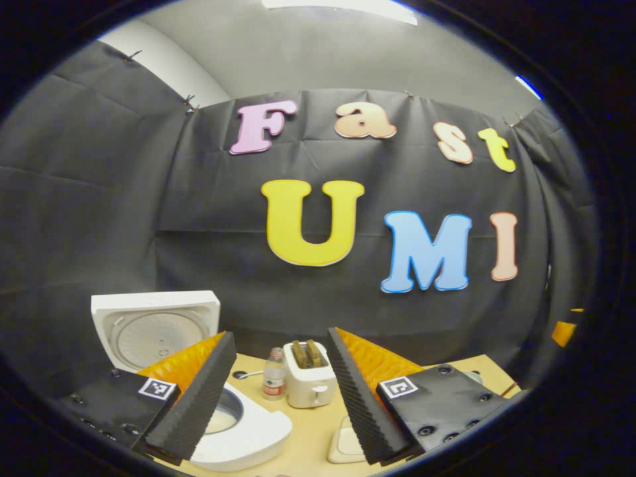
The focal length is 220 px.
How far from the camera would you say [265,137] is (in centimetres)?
80.5

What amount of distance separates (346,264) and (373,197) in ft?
0.985

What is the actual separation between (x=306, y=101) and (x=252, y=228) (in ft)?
2.445

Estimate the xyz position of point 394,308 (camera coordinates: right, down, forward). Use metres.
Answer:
(0.298, 0.291, 0.724)

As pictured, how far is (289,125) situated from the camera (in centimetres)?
80.3

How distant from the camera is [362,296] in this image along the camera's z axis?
2.415ft

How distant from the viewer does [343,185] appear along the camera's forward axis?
2.476 ft

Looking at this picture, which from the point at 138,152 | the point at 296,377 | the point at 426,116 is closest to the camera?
the point at 296,377

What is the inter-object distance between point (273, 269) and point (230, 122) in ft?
2.696

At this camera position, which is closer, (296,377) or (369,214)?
(296,377)

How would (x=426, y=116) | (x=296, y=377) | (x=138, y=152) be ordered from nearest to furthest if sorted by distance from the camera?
(x=296, y=377) → (x=138, y=152) → (x=426, y=116)

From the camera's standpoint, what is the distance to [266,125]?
31.79 inches

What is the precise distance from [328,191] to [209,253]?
537 mm

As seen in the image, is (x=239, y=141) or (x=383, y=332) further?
(x=239, y=141)

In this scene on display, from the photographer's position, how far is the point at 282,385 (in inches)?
19.44

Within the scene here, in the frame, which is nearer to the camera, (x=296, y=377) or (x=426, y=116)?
(x=296, y=377)

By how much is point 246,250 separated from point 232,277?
13.2 centimetres

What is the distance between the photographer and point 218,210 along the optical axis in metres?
0.774

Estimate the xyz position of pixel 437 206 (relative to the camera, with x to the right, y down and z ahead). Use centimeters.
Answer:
(48.2, -14.3, 73.9)

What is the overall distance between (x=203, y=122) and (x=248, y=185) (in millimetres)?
550

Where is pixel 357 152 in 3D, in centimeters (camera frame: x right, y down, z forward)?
(16.9, -38.6, 77.1)

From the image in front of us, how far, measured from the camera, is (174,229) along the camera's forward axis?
2.517 ft

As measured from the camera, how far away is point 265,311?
74.5cm
